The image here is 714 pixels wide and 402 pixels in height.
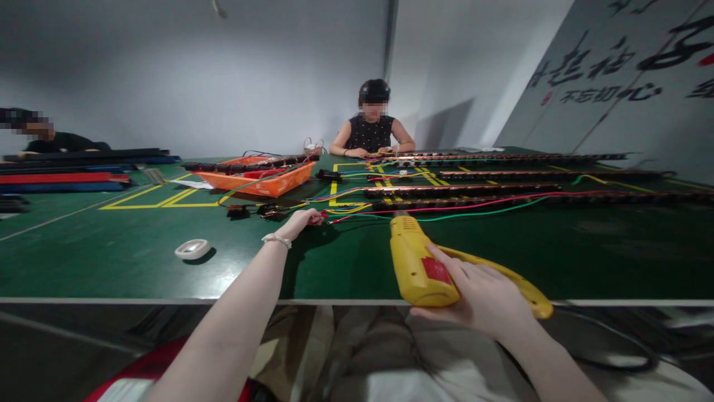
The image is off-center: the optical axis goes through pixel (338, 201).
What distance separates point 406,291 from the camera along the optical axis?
0.770ft

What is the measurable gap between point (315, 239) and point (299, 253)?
56mm

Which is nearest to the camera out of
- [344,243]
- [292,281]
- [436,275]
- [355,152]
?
[436,275]

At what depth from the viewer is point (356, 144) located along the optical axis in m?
1.32

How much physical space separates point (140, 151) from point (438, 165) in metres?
1.80

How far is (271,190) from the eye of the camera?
586mm

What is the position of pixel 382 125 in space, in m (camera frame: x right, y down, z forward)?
(0.311, -0.705, 1.253)

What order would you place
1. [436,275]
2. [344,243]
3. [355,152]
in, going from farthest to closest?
[355,152]
[344,243]
[436,275]

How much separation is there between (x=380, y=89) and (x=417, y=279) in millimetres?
1301

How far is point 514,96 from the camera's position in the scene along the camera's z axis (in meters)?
2.36

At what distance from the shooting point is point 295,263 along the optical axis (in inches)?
13.13

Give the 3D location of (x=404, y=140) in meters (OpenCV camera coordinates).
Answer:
(0.461, -0.560, 1.240)

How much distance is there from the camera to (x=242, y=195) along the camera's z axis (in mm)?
670

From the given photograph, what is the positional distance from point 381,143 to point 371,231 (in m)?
1.14

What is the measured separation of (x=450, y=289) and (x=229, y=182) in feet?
2.50

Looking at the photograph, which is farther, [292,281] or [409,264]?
[292,281]

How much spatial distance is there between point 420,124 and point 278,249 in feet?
9.98

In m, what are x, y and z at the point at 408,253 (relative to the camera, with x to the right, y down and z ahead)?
(0.108, 0.106, 0.275)

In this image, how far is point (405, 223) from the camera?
345 mm

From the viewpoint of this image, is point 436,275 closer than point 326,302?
Yes

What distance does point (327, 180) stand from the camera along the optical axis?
0.76 m

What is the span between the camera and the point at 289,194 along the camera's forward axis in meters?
0.63

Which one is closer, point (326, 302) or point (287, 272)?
point (326, 302)
